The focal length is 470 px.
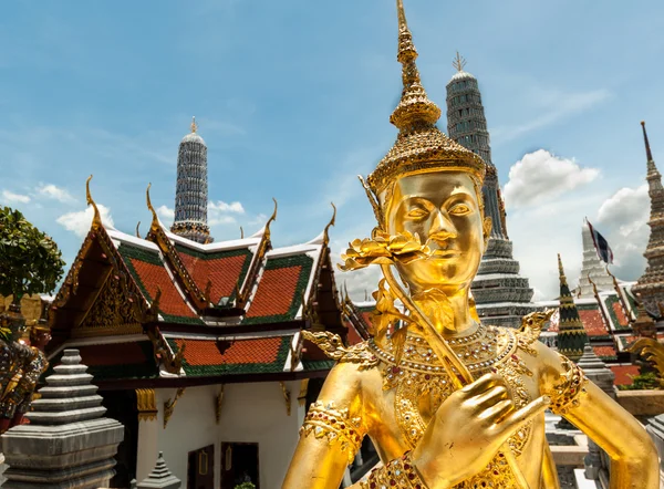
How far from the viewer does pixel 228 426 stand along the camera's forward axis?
10414 millimetres

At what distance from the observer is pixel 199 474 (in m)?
9.71

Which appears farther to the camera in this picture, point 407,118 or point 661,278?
point 661,278

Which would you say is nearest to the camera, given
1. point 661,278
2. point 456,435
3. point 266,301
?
point 456,435

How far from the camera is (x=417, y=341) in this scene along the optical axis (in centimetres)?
201

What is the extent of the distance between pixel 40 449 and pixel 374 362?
3.54m

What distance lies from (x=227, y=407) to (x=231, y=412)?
0.46ft

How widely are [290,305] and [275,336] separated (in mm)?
772

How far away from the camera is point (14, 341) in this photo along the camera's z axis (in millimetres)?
9312

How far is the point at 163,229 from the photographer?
11.1m

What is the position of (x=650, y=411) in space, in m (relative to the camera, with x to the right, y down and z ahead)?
(6.28, 3.29, 9.33)

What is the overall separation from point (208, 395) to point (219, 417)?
58 centimetres

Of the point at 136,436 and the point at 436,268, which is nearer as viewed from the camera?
the point at 436,268

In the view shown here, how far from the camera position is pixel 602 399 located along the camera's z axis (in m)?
2.13

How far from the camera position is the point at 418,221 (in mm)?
1989

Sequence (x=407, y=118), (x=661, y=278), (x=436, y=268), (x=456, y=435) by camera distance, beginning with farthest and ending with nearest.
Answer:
(x=661, y=278), (x=407, y=118), (x=436, y=268), (x=456, y=435)

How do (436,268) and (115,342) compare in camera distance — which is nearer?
(436,268)

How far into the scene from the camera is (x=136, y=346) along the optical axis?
929cm

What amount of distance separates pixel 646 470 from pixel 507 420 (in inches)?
42.0

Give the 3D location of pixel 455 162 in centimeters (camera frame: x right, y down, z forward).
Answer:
(54, -36, 208)

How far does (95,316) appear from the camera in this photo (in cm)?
983

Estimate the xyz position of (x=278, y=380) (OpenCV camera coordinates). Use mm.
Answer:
(-1072, 2709, 9438)

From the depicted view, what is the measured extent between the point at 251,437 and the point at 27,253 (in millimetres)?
6047
